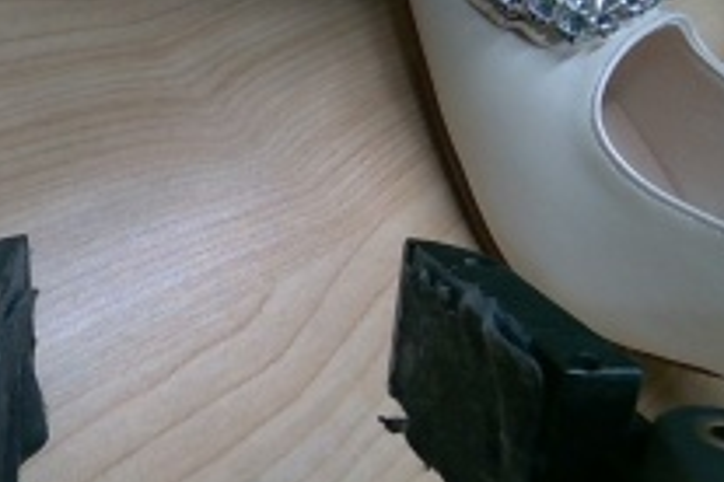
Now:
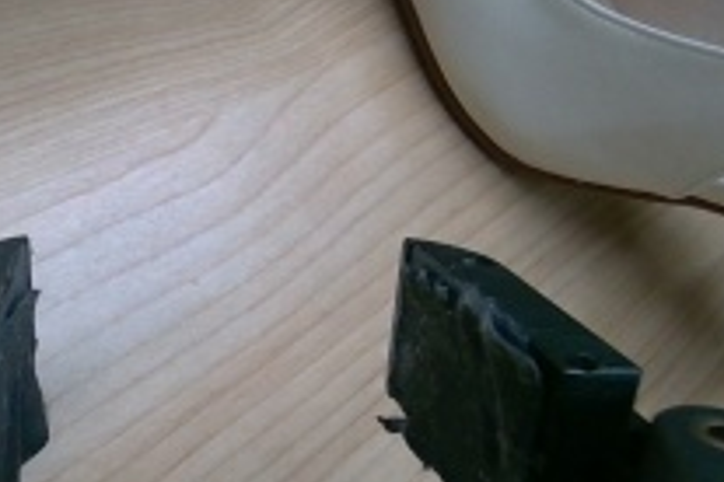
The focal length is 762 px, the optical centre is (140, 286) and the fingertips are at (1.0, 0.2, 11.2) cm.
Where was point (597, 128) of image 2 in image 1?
[654, 306]
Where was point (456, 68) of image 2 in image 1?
[506, 232]
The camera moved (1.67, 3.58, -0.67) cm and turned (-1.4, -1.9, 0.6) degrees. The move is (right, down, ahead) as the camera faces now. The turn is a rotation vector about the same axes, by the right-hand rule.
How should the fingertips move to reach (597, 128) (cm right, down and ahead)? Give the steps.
Match in image 1: (654, 306)
Lens distortion: small
Corrected for the turn = (654, 306) rotated by (1.4, 1.9, -0.6) degrees = (692, 282)
Parallax in y = 282 - 128 = 154 px
Pixels from centre = 282 - 286 = -4 px
Depth = (focal length * move down - pixels from centre * move ahead) / parallax = (762 * 3.58 - (-4) * (-0.67)) / 154 = (2727.96 - 2.68) / 154 = 2725.28 / 154 = 17.7 cm
Right of the camera = (x - centre x) * depth / focal length = (597 - 140) * 17.7 / 762 = 10.6 cm
Down from the camera = (y - centre y) * depth / focal length = (128 - 286) * 17.7 / 762 = -3.7 cm
Offset = (right, down, depth) - fingertips = (10.6, -3.7, 17.7) - (1.0, 0.2, 11.2) = (9.6, -3.9, 6.5) cm
Between the fingers? no
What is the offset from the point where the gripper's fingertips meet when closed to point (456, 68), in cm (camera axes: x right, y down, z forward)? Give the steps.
Match in image 1: (506, 232)
Lens distortion: small
Corrected for the turn = (506, 232) rotated by (1.4, 1.9, -0.6) degrees = (538, 208)
Parallax in y = 208 - 68 = 140 px
Pixels from centre = 208 - 286 = -78 px
Depth = (focal length * move down - pixels from centre * move ahead) / parallax = (762 * 3.58 - (-78) * (-0.67)) / 140 = (2727.96 - 52.26) / 140 = 2675.7 / 140 = 19.1 cm
Right of the camera = (x - centre x) * depth / focal length = (456 - 140) * 19.1 / 762 = 7.9 cm
Down from the camera = (y - centre y) * depth / focal length = (68 - 286) * 19.1 / 762 = -5.5 cm
Offset = (right, down, depth) - fingertips = (7.9, -5.5, 19.1) - (1.0, 0.2, 11.2) = (6.9, -5.7, 7.9) cm
Between the fingers? no
